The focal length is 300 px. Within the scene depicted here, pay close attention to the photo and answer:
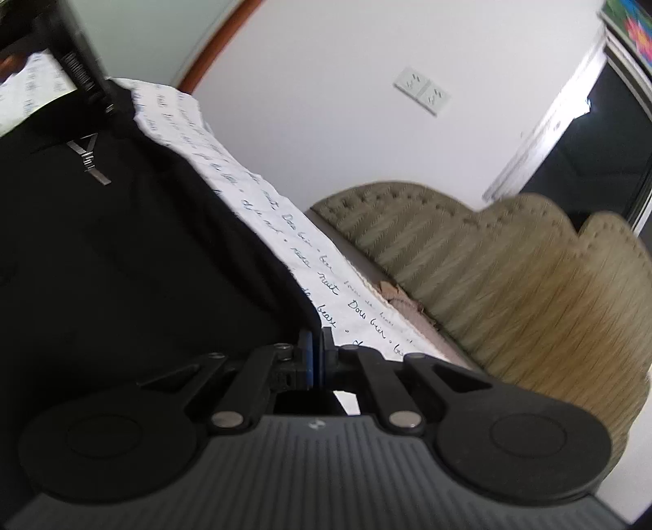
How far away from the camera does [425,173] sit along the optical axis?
87.2 cm

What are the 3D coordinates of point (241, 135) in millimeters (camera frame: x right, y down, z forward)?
(-298, -477, 1024)

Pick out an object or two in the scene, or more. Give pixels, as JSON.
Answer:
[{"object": "pants", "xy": [122, 253]}, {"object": "dark doorway", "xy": [590, 150]}, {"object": "small silver logo", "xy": [92, 159]}]

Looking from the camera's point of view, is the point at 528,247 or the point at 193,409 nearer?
the point at 193,409

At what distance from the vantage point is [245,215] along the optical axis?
45.4 cm

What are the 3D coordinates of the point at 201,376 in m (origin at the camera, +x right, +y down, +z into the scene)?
(-0.032, 0.030, 0.073)

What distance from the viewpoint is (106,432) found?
0.043 m

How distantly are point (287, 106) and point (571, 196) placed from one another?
1.072m

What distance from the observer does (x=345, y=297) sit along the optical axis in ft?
1.539

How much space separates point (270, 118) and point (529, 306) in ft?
3.574

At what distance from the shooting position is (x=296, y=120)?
37.61 inches

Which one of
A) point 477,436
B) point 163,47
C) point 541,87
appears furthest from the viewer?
point 163,47

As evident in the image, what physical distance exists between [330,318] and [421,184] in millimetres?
646

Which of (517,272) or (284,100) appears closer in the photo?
(517,272)

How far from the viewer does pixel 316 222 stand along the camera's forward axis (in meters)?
0.962

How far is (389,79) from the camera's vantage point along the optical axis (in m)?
0.846

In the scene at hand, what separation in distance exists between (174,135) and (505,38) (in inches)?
43.14

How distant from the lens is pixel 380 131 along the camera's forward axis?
2.911 ft
